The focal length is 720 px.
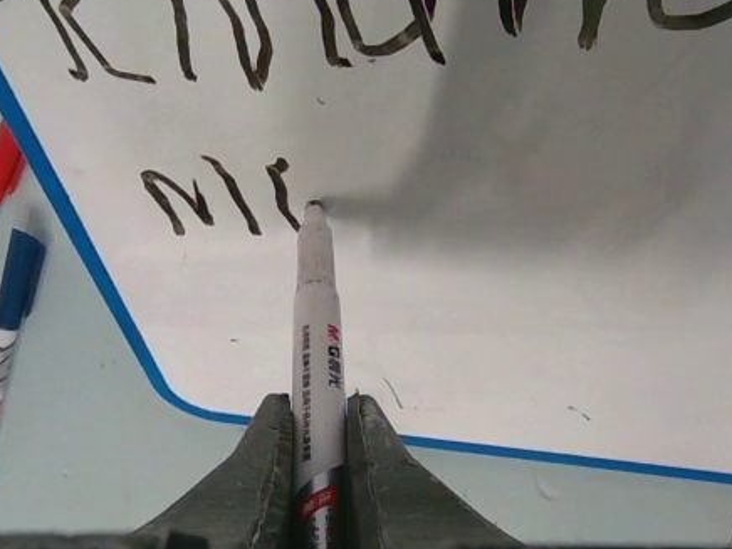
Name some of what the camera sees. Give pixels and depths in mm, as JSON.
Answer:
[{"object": "white black-ink marker", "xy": [316, 343], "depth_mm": 144}]

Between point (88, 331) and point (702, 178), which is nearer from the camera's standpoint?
point (702, 178)

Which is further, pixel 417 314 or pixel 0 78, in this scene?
pixel 417 314

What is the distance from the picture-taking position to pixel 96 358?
30.0 centimetres

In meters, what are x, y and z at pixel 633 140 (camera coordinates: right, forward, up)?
(0.053, 0.149, 0.027)

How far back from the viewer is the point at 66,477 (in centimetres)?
30.1

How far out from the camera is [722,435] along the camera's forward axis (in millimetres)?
220

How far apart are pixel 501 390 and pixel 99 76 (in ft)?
0.469

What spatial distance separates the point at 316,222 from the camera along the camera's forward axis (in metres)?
0.170

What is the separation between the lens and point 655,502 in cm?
25.8

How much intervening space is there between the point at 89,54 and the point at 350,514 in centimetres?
11.1

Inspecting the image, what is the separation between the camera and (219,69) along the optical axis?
0.499 feet

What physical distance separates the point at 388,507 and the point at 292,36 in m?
0.096

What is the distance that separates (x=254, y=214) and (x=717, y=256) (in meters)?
0.110

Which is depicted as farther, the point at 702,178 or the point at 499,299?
the point at 499,299

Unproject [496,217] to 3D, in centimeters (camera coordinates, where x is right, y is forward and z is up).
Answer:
(3.0, 17.1, 1.3)

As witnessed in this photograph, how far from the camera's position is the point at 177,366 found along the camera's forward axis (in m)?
0.246

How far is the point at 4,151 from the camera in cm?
30.1
